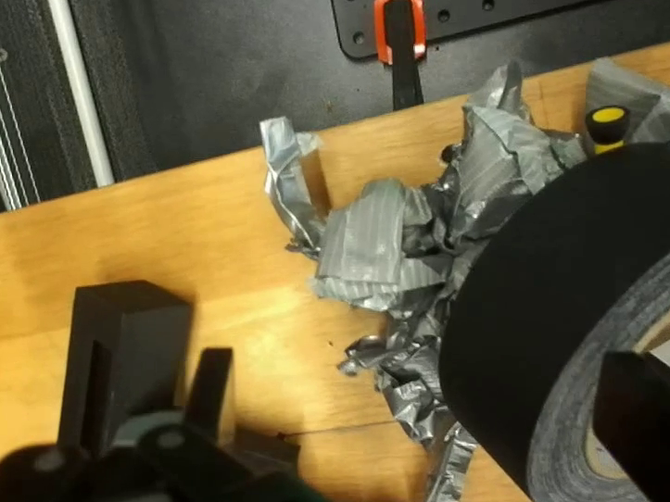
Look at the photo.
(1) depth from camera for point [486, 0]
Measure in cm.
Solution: 70.3 centimeters, roughly.
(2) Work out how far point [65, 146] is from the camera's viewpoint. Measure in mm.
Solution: 1140 millimeters, roughly.
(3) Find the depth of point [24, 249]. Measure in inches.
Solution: About 14.0 inches.
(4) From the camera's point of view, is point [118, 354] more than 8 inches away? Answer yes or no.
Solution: Yes.
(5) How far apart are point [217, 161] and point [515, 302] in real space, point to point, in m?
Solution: Estimated: 0.171 meters.
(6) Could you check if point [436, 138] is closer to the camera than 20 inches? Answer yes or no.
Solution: Yes.
